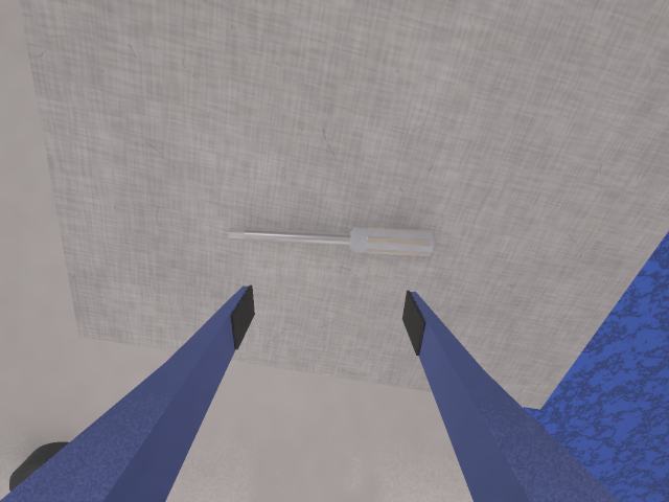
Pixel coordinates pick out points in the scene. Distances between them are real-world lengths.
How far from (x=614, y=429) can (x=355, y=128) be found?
1943mm

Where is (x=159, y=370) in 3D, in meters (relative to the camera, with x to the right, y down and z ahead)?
(-0.045, 0.031, 0.068)

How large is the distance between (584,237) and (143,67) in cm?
28.3

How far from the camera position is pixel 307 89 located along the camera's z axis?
5.57 inches

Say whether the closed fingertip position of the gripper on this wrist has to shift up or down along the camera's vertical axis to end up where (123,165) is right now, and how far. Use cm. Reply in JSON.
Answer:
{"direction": "up", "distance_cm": 7.4}

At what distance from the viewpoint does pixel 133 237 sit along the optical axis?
6.77 inches

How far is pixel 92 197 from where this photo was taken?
16.2cm

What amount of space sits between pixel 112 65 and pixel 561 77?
0.781 feet

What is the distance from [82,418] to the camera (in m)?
0.237

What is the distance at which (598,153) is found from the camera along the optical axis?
0.506 feet

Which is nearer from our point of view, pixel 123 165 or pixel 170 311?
pixel 123 165

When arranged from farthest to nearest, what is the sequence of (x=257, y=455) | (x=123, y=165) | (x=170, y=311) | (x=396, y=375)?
(x=257, y=455) → (x=396, y=375) → (x=170, y=311) → (x=123, y=165)

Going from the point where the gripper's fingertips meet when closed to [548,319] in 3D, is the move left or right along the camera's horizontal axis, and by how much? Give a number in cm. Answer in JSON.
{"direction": "right", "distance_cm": 16.4}

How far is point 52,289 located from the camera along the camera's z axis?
0.187 metres

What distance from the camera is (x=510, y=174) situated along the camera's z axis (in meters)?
0.158

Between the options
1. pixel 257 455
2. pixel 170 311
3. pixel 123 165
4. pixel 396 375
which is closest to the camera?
pixel 123 165

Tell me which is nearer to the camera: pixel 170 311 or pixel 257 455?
pixel 170 311

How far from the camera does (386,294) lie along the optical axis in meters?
0.189

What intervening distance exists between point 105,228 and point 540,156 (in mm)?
275

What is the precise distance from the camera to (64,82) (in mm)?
140

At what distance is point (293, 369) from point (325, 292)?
78 millimetres

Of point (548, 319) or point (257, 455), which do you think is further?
point (257, 455)

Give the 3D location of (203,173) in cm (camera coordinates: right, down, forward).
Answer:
(-7.9, -4.7, 15.7)

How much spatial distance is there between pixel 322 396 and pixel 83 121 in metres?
0.252

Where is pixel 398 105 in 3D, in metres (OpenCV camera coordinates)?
(0.036, -0.081, 0.144)

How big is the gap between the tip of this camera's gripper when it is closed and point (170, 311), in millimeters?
142

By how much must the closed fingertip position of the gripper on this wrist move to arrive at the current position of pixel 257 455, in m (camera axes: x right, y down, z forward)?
(-0.073, 0.178, 0.139)
